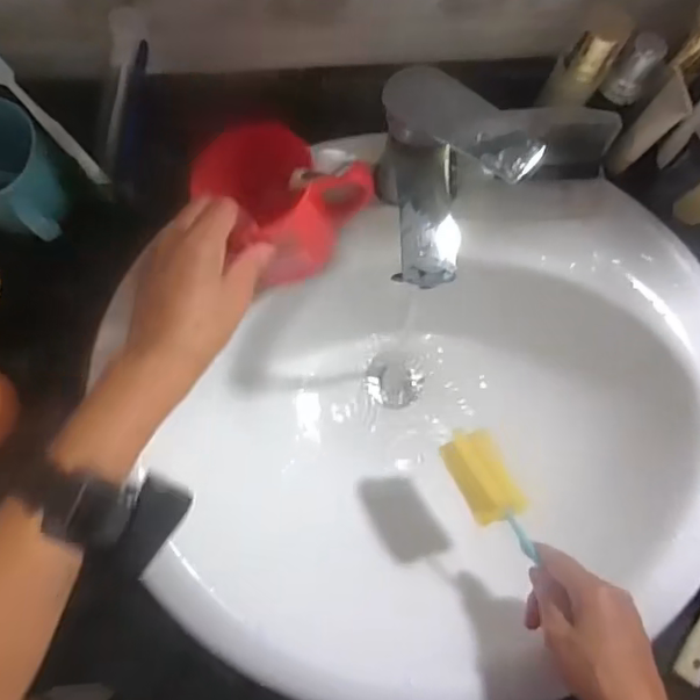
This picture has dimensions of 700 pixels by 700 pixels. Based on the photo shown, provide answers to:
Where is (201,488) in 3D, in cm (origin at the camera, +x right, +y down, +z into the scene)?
(-13.8, 12.3, 62.5)

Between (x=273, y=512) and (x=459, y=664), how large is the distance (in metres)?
0.205

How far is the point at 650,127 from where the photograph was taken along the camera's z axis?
552 mm

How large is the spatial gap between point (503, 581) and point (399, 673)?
12.5 cm

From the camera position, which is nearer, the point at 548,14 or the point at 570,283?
the point at 548,14

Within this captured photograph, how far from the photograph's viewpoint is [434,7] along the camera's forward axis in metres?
0.500

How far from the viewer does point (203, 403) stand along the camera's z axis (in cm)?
62.9

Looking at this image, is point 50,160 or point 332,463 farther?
point 332,463

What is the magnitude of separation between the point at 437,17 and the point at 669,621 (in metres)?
0.507

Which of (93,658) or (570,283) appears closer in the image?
(570,283)

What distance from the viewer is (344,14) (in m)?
0.487

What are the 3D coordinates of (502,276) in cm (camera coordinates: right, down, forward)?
(14.7, -7.5, 65.8)

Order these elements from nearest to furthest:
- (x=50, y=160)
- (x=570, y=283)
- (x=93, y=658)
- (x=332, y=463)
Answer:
(x=50, y=160)
(x=570, y=283)
(x=332, y=463)
(x=93, y=658)

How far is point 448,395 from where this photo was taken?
0.709m

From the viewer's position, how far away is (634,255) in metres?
0.597

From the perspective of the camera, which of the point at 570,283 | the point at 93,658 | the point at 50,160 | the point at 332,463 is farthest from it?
the point at 93,658

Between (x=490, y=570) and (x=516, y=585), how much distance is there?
2.7 centimetres

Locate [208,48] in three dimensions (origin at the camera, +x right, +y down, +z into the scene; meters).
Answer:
(-0.105, -0.224, 0.469)

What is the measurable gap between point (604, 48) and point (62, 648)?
0.814 meters

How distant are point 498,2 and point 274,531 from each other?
48.8 centimetres

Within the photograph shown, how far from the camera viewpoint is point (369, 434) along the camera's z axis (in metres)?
0.709

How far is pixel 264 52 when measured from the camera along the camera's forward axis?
483 millimetres

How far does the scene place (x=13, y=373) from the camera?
63.9cm
